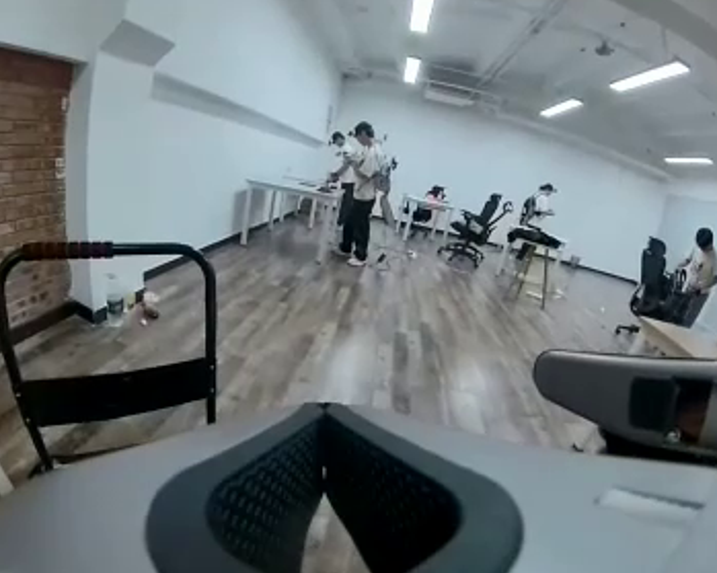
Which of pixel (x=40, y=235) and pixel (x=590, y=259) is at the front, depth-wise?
Pixel (x=40, y=235).

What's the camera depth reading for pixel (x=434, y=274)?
12.5 feet.

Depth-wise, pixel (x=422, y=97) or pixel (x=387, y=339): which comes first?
Pixel (x=387, y=339).

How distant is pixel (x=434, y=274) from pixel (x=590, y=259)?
15.6 feet.

